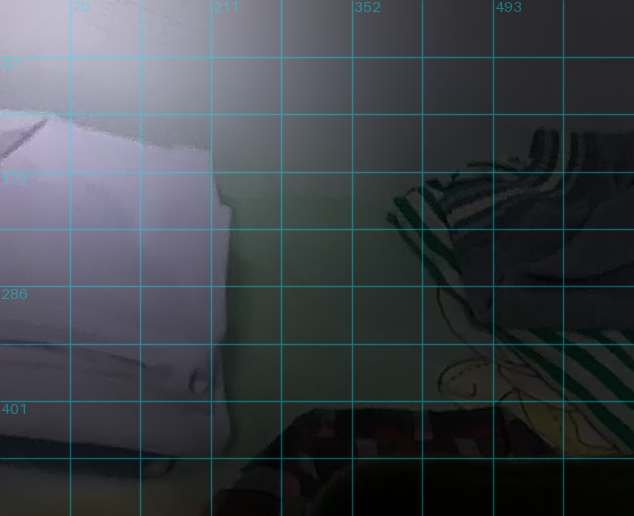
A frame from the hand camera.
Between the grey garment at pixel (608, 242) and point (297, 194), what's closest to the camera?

the grey garment at pixel (608, 242)

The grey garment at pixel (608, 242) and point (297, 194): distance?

roughly 23.0 centimeters

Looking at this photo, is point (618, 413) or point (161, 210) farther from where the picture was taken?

point (618, 413)

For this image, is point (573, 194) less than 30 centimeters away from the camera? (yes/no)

no

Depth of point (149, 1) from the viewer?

roughly 41.7 centimeters

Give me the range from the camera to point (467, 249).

roughly 46.6 centimeters

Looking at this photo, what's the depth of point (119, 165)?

roughly 36.8 centimeters

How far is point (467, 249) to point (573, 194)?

roughly 10.0 centimeters

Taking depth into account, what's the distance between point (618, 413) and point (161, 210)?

roughly 30.0 centimeters

